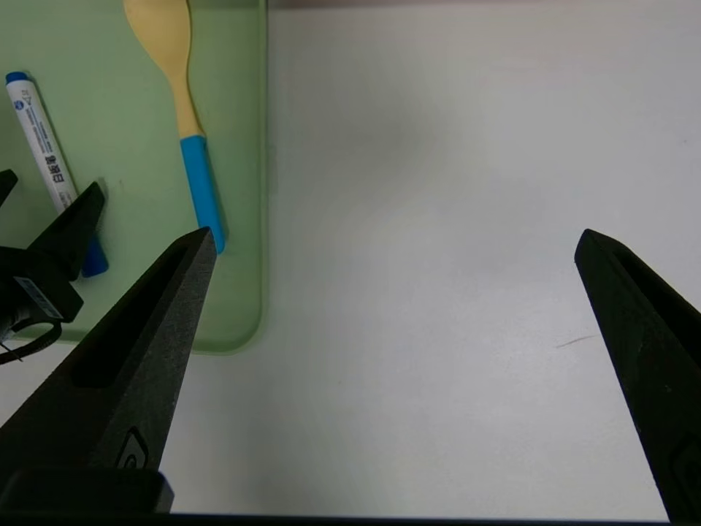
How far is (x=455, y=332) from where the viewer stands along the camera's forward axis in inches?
12.08

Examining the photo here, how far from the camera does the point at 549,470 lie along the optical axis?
307 millimetres

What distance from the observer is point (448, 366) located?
1.018 ft

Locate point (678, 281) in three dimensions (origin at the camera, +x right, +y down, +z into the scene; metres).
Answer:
(0.199, 0.011, 0.283)

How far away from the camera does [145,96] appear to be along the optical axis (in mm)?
318

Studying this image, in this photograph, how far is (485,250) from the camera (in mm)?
298

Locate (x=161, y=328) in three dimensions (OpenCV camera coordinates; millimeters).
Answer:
(-34, 12, 86)

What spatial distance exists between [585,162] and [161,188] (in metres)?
0.274

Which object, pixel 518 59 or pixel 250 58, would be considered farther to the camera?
pixel 250 58

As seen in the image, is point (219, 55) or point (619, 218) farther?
point (219, 55)

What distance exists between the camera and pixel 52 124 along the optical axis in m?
0.331

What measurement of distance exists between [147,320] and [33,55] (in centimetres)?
33.8

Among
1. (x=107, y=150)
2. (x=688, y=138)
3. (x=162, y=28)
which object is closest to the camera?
(x=688, y=138)

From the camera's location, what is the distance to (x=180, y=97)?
308mm

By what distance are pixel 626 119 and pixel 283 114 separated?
209 millimetres

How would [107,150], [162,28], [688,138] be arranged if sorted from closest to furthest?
[688,138] → [162,28] → [107,150]

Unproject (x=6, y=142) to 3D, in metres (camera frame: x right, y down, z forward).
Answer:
(-0.246, -0.087, 0.338)

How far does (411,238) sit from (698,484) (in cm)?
24.1

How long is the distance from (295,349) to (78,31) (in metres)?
0.262

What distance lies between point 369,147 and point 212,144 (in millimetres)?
105

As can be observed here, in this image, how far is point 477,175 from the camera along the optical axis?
29.4 centimetres

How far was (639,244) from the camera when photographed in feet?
0.933
